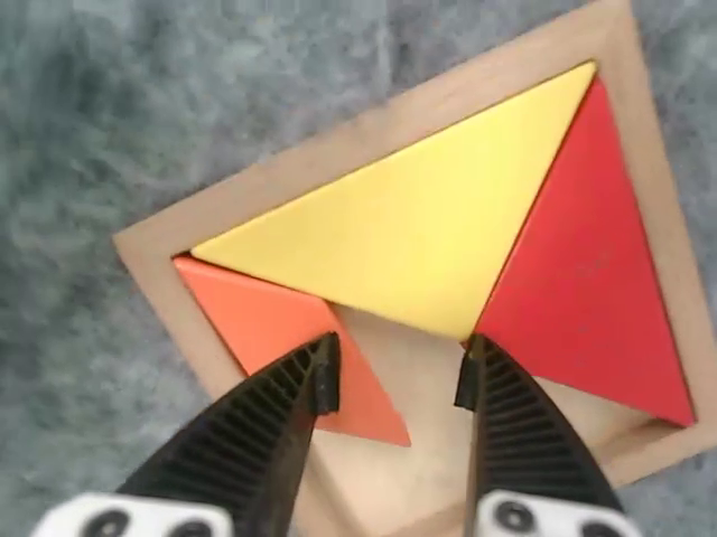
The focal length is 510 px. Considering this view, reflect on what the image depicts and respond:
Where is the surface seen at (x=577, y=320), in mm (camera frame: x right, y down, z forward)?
(57, 15, 130)

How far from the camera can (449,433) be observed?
0.485ft

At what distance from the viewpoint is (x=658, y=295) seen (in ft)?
0.426

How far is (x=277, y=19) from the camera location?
117 millimetres

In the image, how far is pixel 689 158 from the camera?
0.130m

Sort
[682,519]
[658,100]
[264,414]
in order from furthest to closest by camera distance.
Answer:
1. [682,519]
2. [658,100]
3. [264,414]

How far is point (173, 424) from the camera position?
0.142 metres

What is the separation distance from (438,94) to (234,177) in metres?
0.049

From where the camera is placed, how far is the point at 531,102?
114 millimetres

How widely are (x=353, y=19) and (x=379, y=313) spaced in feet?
0.228

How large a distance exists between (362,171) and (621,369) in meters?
0.086

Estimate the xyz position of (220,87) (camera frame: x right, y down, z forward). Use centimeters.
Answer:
(-3.1, -4.1, 12.0)

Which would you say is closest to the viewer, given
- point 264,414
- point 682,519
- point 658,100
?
point 264,414

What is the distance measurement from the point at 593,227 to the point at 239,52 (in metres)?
0.093

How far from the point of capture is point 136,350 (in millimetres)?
136

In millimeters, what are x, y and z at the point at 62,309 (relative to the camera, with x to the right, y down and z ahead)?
(-75, 12, 132)

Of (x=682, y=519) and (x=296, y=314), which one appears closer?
(x=296, y=314)

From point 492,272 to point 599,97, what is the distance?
4.6cm

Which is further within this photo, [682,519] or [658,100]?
[682,519]

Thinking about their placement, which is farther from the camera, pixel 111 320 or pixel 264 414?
pixel 111 320

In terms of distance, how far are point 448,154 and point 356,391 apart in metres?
0.065

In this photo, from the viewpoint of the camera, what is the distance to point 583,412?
0.149m

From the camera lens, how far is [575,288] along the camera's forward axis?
0.418 feet
